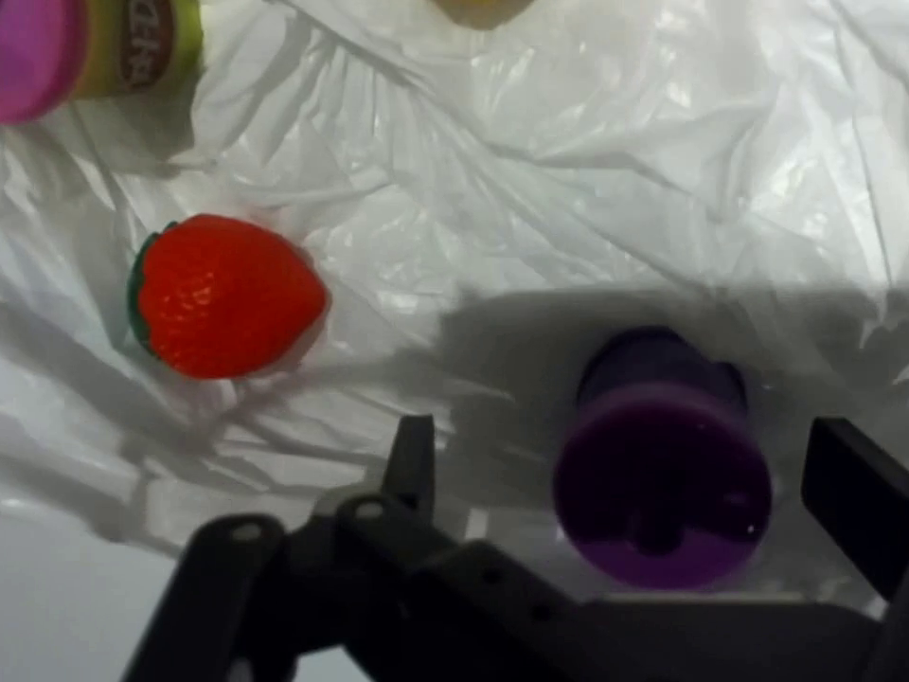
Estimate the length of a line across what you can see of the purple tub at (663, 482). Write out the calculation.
Real size ≈ 4.2 cm
Opposite edges: (567, 433), (771, 492)
Size in pixels = √((771 - 567)² + (492 - 433)²) = 212 px
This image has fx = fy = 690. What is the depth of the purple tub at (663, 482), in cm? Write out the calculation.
Distance from the camera = focal length · real size / size in pixels = 690 · 4.2 / 212 = 13.7 cm
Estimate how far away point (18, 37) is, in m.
0.146
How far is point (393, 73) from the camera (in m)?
0.173
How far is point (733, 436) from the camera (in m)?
0.139
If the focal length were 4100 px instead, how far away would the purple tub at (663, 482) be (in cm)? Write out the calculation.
Distance from the camera = focal length · real size / size in pixels = 4100 · 4.2 / 212 = 81.2 cm
